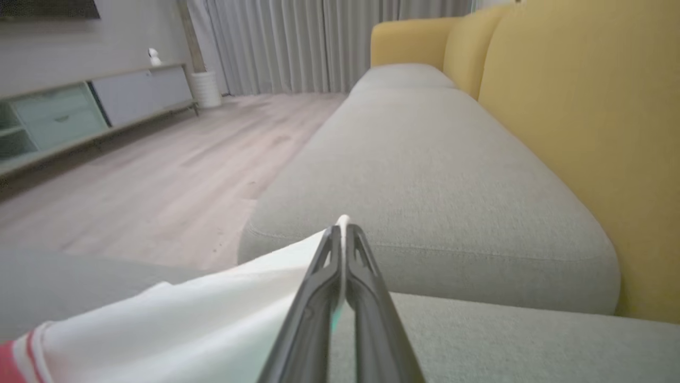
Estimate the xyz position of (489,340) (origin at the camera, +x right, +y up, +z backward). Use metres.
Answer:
(0.114, -0.098, -0.198)

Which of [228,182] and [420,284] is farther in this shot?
[228,182]

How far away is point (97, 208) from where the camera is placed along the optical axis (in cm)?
116.8

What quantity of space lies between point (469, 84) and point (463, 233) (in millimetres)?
1178

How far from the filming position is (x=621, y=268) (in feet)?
1.114

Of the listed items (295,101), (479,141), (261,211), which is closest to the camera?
(261,211)

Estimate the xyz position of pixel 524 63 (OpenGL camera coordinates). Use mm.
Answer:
(508, 412, -703)

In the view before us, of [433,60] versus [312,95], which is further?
[312,95]

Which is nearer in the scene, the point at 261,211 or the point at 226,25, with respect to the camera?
the point at 261,211

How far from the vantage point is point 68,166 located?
5.476 feet

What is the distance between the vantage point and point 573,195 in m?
0.414

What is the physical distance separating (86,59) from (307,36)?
2.087 meters

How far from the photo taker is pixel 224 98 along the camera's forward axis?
3.380 meters

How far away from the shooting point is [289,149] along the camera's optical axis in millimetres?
1644

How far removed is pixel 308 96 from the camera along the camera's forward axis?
3.086m

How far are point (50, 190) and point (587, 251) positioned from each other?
2192 millimetres

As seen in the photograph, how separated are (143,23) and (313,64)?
1691 millimetres

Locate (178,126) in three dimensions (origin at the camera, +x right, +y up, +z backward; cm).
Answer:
(-145.9, 77.5, -232.8)

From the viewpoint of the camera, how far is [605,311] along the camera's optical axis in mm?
321

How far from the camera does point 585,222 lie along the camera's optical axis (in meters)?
0.352

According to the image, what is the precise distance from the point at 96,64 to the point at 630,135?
291.6 cm

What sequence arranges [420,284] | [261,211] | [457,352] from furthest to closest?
[261,211]
[420,284]
[457,352]

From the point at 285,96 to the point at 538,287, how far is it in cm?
337.0
